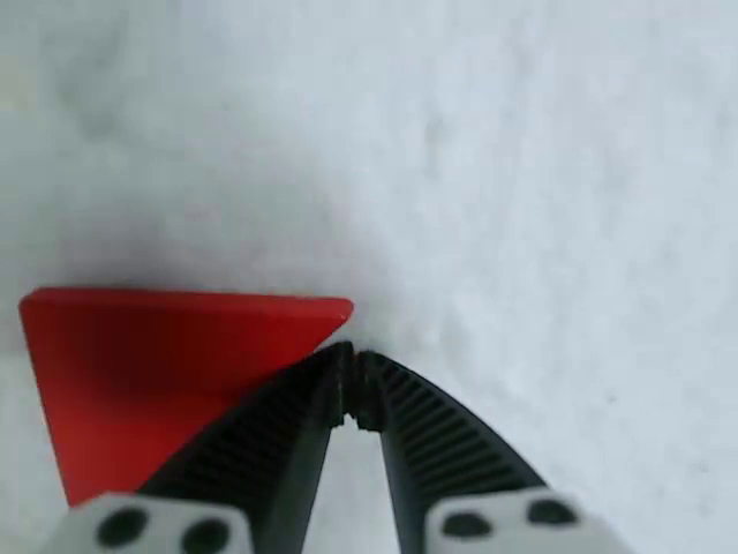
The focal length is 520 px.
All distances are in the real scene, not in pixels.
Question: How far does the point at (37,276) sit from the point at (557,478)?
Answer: 13.0 centimetres.

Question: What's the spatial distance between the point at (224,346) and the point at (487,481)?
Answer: 6.2 centimetres.

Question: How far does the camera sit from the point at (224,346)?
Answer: 11.4 centimetres.

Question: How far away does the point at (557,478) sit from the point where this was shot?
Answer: 13.0 centimetres.

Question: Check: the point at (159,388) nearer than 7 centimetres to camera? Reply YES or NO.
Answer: NO.

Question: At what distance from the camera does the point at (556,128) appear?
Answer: 10.0 centimetres.

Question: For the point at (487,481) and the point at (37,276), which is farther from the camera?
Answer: The point at (37,276).

